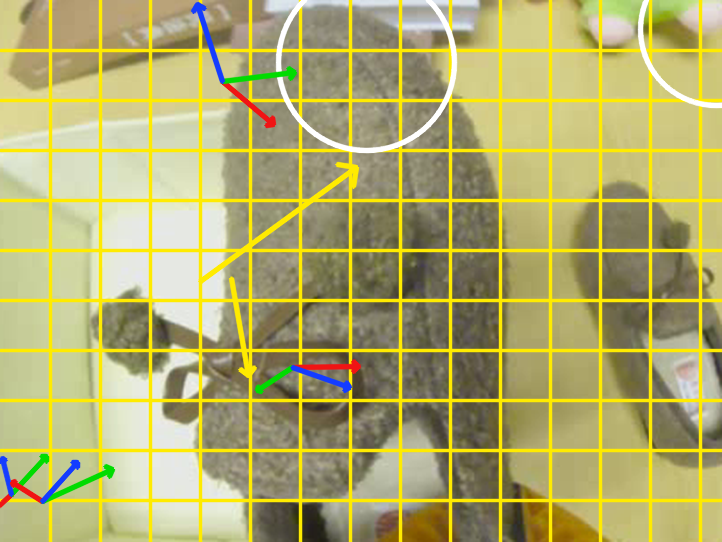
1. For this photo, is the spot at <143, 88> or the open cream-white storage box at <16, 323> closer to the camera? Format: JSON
{"answer": "open cream-white storage box at <16, 323>"}
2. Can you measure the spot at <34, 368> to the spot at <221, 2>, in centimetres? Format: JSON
{"answer_cm": 33.7}
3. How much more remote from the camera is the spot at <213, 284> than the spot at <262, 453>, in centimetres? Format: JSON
{"answer_cm": 30.4}
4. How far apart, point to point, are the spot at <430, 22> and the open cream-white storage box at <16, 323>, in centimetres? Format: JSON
{"answer_cm": 39.0}
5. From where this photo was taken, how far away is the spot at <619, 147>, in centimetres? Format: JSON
{"answer_cm": 44.8}
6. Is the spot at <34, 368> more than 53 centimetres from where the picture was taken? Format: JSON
{"answer": false}
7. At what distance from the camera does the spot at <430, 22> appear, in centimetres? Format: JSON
{"answer_cm": 42.8}
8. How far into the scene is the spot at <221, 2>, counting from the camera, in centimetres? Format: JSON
{"answer_cm": 42.0}
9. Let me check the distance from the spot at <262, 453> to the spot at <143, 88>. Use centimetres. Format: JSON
{"answer_cm": 47.6}
